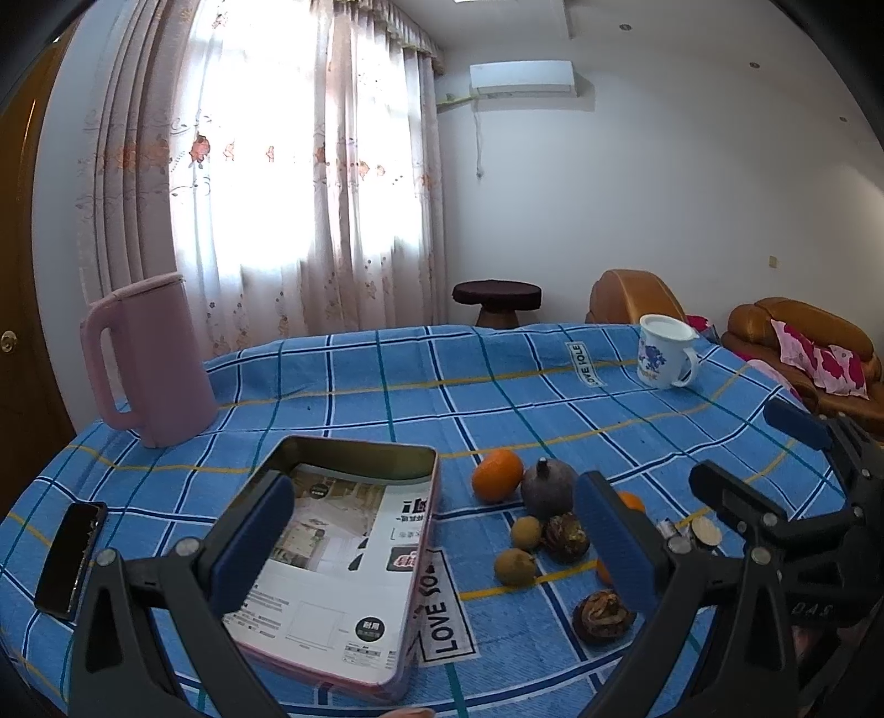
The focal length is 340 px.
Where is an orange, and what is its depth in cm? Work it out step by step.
Position in the image: (495, 479)
Edge pixels: (480, 499), (515, 453)
Size in the image = √((515 - 480)² + (499 - 453)²) = 58 px
Physical size ≈ 4.8 cm
Distance from the camera = focal length · physical size / size in the image = 340 · 4.8 / 58 = 28.1 cm
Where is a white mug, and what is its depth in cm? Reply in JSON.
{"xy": [664, 342], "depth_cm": 41.1}
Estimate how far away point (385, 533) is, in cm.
24.6
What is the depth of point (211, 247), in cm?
86.4
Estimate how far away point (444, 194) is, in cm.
241.6
